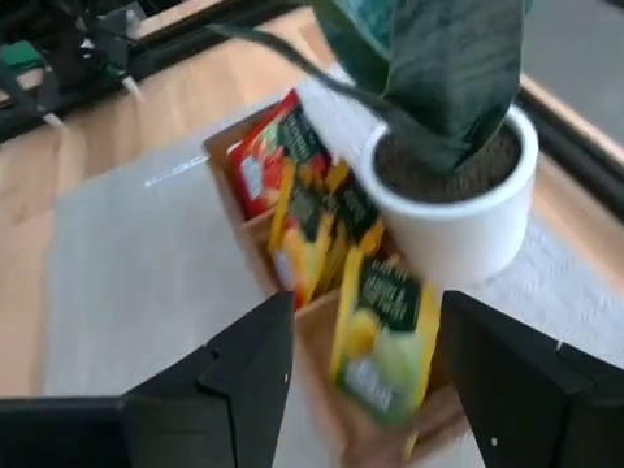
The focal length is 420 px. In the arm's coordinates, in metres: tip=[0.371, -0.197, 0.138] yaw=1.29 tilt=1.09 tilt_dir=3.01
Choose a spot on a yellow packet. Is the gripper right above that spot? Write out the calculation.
Yellow packet: at (303, 219)
Where the gripper would land: (416, 411)
Offset right in the picture ≈ -0.047 m
Offset up in the picture ≈ 0.100 m
Picture right, in the arm's axes = (cos(yaw), sin(yaw)) = (cos(1.29), sin(1.29)) = (0.277, 0.961)
Picture up, in the arm's axes = (-sin(yaw), cos(yaw)) = (-0.961, 0.277)
Move = offset right · picture right + offset up · picture up = -0.047 · (0.277, 0.961) + 0.100 · (-0.961, 0.277) = (-0.109, -0.017) m
New position = tip + move = (0.371, -0.197) + (-0.109, -0.017) = (0.262, -0.214) m
Length of the move = √((-0.109)² + (-0.017)²) = 0.110 m
Lined up (within 0.02 m)? 0.110 ≥ 0.02, so no
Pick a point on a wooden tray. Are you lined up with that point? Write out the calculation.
Wooden tray: at (372, 446)
Where the gripper would land: (416, 411)
Offset right in the picture ≈ -0.022 m
Offset up in the picture ≈ -0.008 m
Picture right, in the arm's axes = (cos(yaw), sin(yaw)) = (cos(1.29), sin(1.29)) = (0.277, 0.961)
Picture up, in the arm's axes = (-sin(yaw), cos(yaw)) = (-0.961, 0.277)
Move = offset right · picture right + offset up · picture up = -0.022 · (0.277, 0.961) + (-0.008) · (-0.961, 0.277) = (0.002, -0.023) m
New position = tip + move = (0.371, -0.197) + (0.002, -0.023) = (0.373, -0.220) m
Length of the move = √(0.002² + (-0.023)²) = 0.023 m
Lined up (within 0.02 m)? 0.023 ≥ 0.02, so no
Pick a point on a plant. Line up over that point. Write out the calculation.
Plant: at (427, 52)
Where the gripper would land: (416, 411)
Offset right in the picture ≈ 0.028 m
Offset up in the picture ≈ 0.091 m
Picture right, in the arm's axes = (cos(yaw), sin(yaw)) = (cos(1.29), sin(1.29)) = (0.277, 0.961)
Picture up, in the arm's axes = (-sin(yaw), cos(yaw)) = (-0.961, 0.277)
Move = offset right · picture right + offset up · picture up = 0.028 · (0.277, 0.961) + 0.091 · (-0.961, 0.277) = (-0.080, 0.052) m
New position = tip + move = (0.371, -0.197) + (-0.080, 0.052) = (0.291, -0.145) m
Length of the move = √((-0.080)² + 0.052²) = 0.095 m
Lined up to begin with (within 0.02 m)? 0.095 ≥ 0.02, so no
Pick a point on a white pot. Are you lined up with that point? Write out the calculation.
White pot: at (459, 239)
Where the gripper would land: (416, 411)
Offset right in the picture ≈ 0.033 m
Offset up in the picture ≈ 0.083 m
Picture right, in the arm's axes = (cos(yaw), sin(yaw)) = (cos(1.29), sin(1.29)) = (0.277, 0.961)
Picture up, in the arm's axes = (-sin(yaw), cos(yaw)) = (-0.961, 0.277)
Move = offset right · picture right + offset up · picture up = 0.033 · (0.277, 0.961) + 0.083 · (-0.961, 0.277) = (-0.071, 0.055) m
New position = tip + move = (0.371, -0.197) + (-0.071, 0.055) = (0.300, -0.142) m
Length of the move = √((-0.071)² + 0.055²) = 0.090 m
Lined up (within 0.02 m)? 0.090 ≥ 0.02, so no
